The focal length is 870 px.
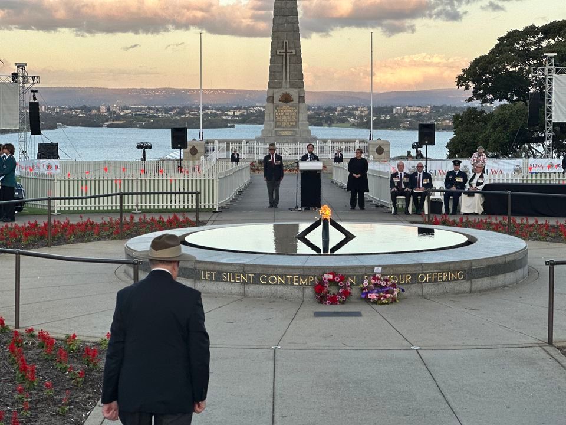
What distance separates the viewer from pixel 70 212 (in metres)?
24.1

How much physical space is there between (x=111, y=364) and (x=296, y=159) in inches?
1985

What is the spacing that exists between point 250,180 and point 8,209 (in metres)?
20.8

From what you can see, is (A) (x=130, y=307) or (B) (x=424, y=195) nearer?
(A) (x=130, y=307)

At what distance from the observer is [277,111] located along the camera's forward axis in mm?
62250

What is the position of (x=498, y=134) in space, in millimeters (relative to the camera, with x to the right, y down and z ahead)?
(14394, -5179, 58094)

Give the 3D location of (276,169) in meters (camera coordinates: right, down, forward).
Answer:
(-0.18, -1.25, 25.36)

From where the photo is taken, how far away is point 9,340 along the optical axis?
895 centimetres

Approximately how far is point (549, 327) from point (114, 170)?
2142 cm

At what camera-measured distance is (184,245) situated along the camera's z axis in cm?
1366

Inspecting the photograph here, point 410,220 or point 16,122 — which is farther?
point 16,122

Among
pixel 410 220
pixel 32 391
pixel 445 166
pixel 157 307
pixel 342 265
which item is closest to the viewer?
pixel 157 307

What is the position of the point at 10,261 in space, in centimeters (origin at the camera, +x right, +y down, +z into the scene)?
(-469, 84, 1495)

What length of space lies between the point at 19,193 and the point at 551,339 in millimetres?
18281

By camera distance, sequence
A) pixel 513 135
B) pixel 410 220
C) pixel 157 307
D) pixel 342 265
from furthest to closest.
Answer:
pixel 513 135 > pixel 410 220 > pixel 342 265 > pixel 157 307

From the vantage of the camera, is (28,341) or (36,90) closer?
(28,341)

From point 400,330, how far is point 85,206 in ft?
54.0

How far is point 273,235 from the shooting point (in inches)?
599

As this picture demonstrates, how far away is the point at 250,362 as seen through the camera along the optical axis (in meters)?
8.15

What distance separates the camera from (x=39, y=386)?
24.2 feet

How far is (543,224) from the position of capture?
19.6 meters

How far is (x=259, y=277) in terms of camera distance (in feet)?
37.2

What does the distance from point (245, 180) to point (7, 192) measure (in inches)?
646
